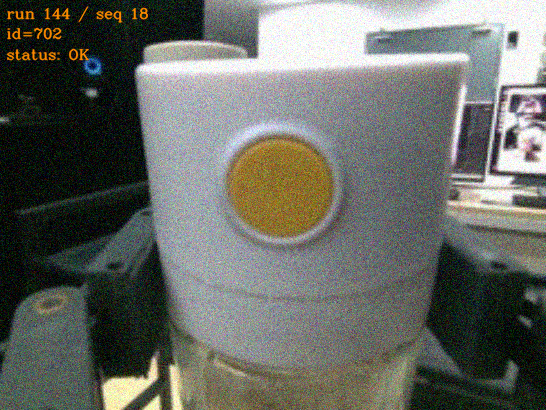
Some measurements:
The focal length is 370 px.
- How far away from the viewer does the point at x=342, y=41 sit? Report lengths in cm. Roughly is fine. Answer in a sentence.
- Judging by eye, the point at x=342, y=41 is 393 cm from the camera.
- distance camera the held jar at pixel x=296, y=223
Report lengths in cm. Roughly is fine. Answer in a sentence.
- The held jar at pixel x=296, y=223 sits 6 cm from the camera.
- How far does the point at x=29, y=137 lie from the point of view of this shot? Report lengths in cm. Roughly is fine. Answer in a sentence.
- The camera sees the point at x=29, y=137 at a depth of 123 cm.
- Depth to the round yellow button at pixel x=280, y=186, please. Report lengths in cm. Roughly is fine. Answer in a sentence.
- Judging by eye, the round yellow button at pixel x=280, y=186 is 6 cm from the camera.
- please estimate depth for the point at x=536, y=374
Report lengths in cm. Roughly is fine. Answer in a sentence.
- The camera depth at the point at x=536, y=374 is 7 cm.
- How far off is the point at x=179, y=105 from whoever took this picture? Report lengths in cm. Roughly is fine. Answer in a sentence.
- In this image, the depth of the point at x=179, y=105 is roughly 6 cm.
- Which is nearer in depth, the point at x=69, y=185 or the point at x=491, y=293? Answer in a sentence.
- Checking the point at x=69, y=185 against the point at x=491, y=293, the one with less depth is the point at x=491, y=293.
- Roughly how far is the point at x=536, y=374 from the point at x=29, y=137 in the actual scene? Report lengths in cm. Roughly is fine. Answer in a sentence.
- From the point at x=536, y=374 to the point at x=29, y=137 it is 149 cm.
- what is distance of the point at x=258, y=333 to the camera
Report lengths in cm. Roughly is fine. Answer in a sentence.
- Measured from the camera, the point at x=258, y=333 is 7 cm away.
